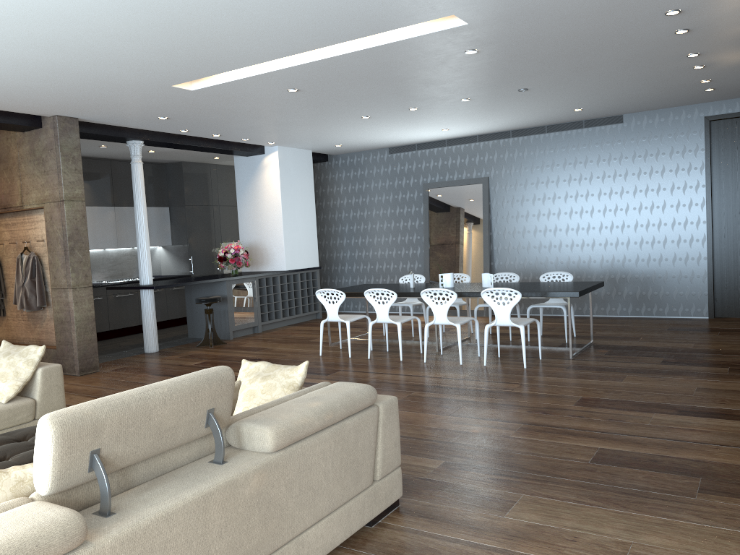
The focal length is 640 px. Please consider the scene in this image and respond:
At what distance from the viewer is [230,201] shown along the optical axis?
1277 cm

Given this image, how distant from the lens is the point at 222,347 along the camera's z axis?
29.2 ft

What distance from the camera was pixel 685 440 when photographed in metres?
4.13

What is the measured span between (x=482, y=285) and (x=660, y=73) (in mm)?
3032

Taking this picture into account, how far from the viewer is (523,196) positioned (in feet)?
33.8

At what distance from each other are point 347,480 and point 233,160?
10.0 metres

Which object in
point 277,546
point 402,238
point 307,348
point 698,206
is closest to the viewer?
point 277,546

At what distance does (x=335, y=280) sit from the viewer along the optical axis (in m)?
12.4

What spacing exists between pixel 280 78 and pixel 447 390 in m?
3.36

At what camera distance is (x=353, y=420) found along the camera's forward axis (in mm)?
2995

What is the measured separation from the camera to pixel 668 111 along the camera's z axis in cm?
909

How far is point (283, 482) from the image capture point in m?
2.55

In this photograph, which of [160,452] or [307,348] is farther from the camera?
[307,348]

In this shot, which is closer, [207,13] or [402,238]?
[207,13]

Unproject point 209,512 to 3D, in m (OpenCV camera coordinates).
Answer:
(-0.55, 0.81, 2.22)

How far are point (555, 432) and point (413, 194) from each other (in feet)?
24.1

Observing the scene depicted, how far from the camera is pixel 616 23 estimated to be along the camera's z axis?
5.08m

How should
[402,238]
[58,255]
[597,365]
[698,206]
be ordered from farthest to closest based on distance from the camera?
1. [402,238]
2. [698,206]
3. [58,255]
4. [597,365]

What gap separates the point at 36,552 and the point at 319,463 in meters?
1.26

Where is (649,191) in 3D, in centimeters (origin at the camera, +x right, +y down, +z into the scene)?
(406, -124, 931)

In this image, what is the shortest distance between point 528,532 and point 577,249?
752 cm

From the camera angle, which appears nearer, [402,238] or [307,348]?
[307,348]

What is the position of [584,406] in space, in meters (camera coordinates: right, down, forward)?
(1.68, 1.01, 5.03)
